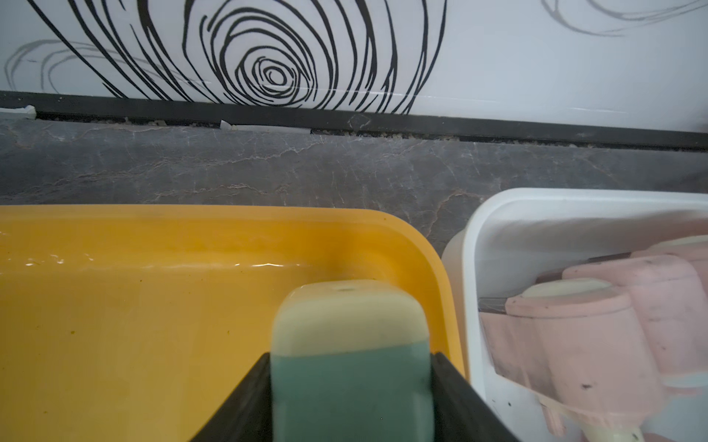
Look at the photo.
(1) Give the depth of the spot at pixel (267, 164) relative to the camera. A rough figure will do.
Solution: About 23 cm from the camera.
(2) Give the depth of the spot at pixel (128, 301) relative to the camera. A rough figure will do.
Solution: About 18 cm from the camera.
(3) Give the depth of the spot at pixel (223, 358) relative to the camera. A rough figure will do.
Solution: About 18 cm from the camera.
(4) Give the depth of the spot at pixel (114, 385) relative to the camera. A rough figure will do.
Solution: About 17 cm from the camera.
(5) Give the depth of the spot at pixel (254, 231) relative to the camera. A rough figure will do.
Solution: About 16 cm from the camera.
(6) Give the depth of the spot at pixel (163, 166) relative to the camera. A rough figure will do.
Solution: About 22 cm from the camera.
